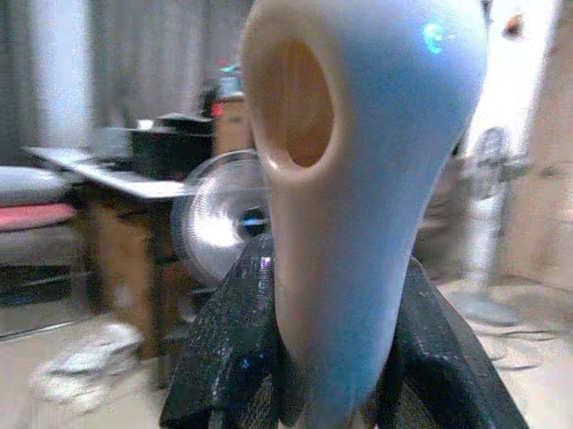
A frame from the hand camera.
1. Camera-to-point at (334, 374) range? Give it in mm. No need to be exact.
The camera is 60 mm from the point at (334, 374).
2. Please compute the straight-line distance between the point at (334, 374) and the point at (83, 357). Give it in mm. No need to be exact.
They're about 1280 mm apart.
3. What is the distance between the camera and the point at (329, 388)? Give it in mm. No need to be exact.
Its depth is about 62 mm.
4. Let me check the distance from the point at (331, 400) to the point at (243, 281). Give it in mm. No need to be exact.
26 mm or so.
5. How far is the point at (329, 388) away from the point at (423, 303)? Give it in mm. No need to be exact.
22 mm or so.
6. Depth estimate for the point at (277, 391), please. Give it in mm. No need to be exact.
About 62 mm from the camera.
